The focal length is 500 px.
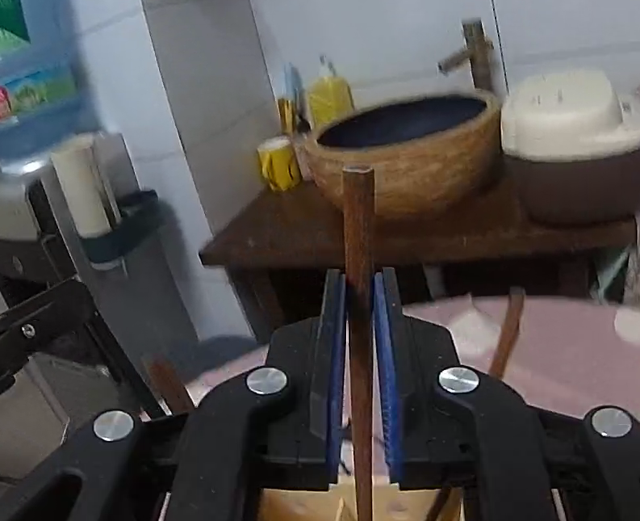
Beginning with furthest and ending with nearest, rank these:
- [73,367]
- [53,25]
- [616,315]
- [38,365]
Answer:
[38,365] → [73,367] → [53,25] → [616,315]

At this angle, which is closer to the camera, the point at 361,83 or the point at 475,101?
the point at 475,101

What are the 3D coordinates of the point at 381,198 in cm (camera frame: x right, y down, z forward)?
(10.1, -10.2, 81.3)

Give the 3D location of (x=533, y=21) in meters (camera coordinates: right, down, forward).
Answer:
(0.470, -0.511, 0.925)

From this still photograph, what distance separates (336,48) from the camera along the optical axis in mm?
1121

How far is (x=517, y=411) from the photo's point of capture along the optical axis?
0.076m

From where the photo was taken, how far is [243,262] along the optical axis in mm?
943

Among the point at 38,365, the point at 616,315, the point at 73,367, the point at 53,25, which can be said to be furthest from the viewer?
the point at 38,365

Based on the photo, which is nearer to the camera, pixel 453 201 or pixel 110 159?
pixel 453 201

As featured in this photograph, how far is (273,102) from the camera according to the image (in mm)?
1244

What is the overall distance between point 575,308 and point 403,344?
51.6cm

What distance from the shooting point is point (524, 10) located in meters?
0.921

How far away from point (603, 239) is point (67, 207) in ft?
3.011

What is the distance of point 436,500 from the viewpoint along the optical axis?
237 millimetres

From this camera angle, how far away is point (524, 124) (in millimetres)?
627

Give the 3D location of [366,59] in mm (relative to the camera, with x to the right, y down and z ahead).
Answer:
(108, -477, 1112)

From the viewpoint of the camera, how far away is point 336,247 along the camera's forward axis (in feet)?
2.794

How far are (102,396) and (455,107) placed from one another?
0.992 metres

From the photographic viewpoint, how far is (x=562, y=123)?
588 millimetres

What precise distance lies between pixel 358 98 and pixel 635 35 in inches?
27.11

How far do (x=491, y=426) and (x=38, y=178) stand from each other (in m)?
0.909

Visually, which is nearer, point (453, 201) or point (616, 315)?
point (616, 315)

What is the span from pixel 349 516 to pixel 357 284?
204mm
